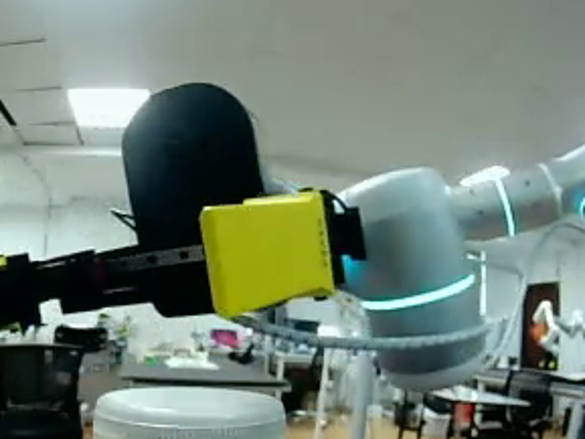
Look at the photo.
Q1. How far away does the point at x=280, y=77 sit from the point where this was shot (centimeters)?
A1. Depth: 258.6cm.

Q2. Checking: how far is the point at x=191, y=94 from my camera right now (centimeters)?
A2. Roughly 21.7cm from the viewpoint.

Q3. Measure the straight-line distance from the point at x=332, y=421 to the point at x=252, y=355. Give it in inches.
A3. Approximately 45.9in.

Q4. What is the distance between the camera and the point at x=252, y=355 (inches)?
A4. Approximately 169.9in.

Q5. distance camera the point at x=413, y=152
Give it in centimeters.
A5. Roughly 359.6cm from the viewpoint.

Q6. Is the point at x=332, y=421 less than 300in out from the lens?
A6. yes

